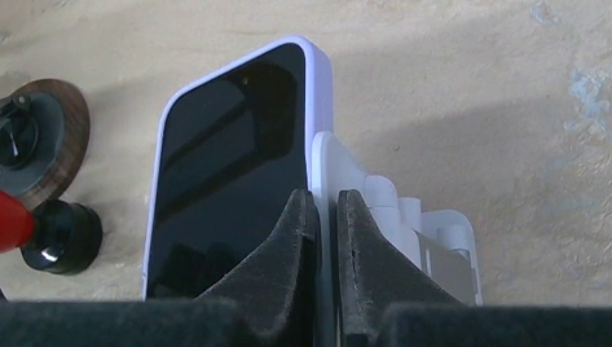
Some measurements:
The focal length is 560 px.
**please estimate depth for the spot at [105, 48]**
Roughly 14.7 in from the viewpoint.

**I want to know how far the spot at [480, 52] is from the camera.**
It's 10.4 in away.

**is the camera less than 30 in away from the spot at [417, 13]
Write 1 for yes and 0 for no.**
1

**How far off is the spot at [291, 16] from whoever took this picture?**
12.5 in from the camera.

